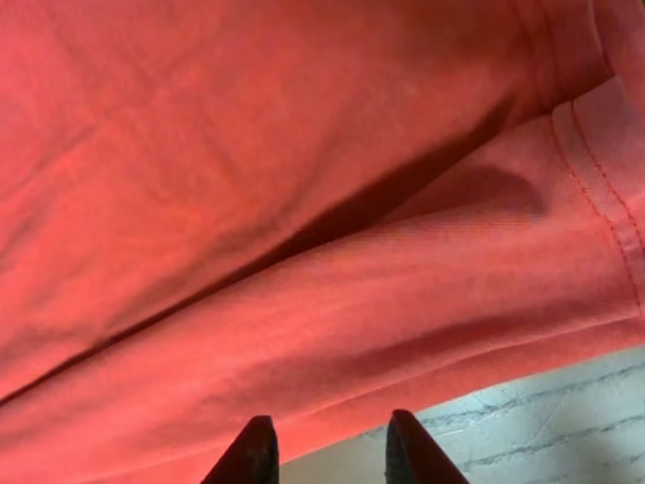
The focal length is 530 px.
What's the depth of the spot at column 500, row 304 in this frame? (in centimeters) Digits only. 18.6
Which has the larger distance to the camera, the spot at column 54, row 344 or the spot at column 518, row 97? spot at column 54, row 344
With the spot at column 64, row 147 as zero, what's the depth of the spot at column 48, row 352? (in centimeters) Digits only. 3.5
How far away does the spot at column 159, row 321 sit from the point where this was shot? (in centimeters) Digits only. 23.2
How far does the camera sit from the spot at column 129, row 237? (in centimeters) Digits only. 22.3
